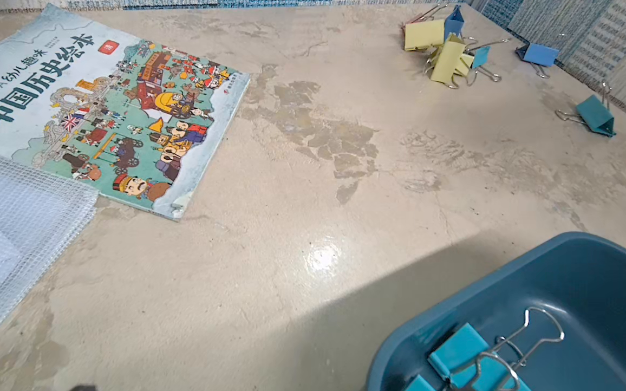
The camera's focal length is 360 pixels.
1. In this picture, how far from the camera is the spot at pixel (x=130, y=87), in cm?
31.8 centimetres
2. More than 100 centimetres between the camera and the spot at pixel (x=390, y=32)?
no
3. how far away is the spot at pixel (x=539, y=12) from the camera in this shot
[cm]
68.6 centimetres
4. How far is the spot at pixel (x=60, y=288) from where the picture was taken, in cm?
20.4 centimetres
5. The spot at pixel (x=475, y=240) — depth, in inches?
12.9 inches
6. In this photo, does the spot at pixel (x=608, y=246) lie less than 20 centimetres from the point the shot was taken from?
no
